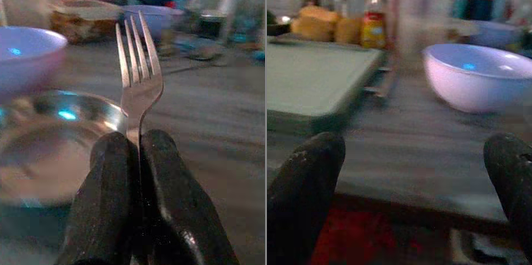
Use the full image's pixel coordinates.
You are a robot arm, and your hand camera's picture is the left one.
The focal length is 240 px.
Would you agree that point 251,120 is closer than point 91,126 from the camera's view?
No

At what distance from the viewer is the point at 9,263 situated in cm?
13.8

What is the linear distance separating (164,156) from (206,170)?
0.507ft

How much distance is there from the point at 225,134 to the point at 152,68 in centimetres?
16.9

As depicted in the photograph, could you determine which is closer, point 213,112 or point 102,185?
point 102,185

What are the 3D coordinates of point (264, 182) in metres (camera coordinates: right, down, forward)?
(0.114, 0.043, 0.214)

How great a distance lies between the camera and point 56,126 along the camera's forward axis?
0.22m

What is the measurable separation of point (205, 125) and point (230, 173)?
7.5cm

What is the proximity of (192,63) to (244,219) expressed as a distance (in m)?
0.36

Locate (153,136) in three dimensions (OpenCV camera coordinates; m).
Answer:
(0.008, 0.002, 0.089)

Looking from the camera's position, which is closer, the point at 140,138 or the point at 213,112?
the point at 140,138

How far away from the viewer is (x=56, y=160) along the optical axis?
19.5 centimetres

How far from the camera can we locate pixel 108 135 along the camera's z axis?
90mm

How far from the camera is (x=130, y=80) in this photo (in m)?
0.13

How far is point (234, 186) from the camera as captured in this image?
205 mm

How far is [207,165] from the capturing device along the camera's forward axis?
0.22 m

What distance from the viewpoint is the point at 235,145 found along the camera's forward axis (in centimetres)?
25.6

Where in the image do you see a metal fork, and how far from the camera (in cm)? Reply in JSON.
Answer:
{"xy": [138, 68], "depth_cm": 13.5}
